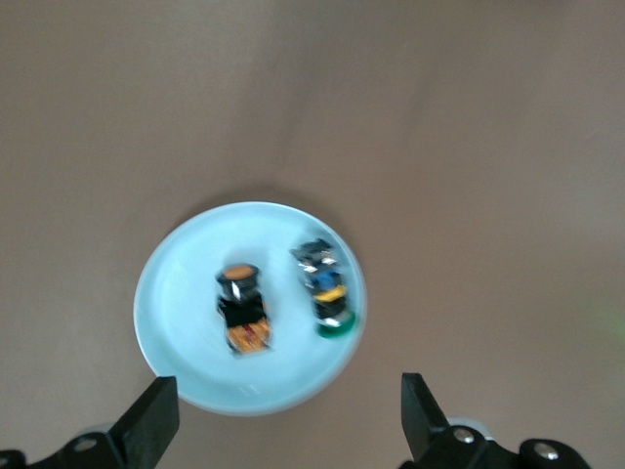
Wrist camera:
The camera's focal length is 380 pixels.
(1) narrower than 0.09 meters, the light blue plate? Reply YES or NO.
Solution: NO
(2) What's the depth to the light blue plate (metres)? No need to be exact.
Solution: 0.32
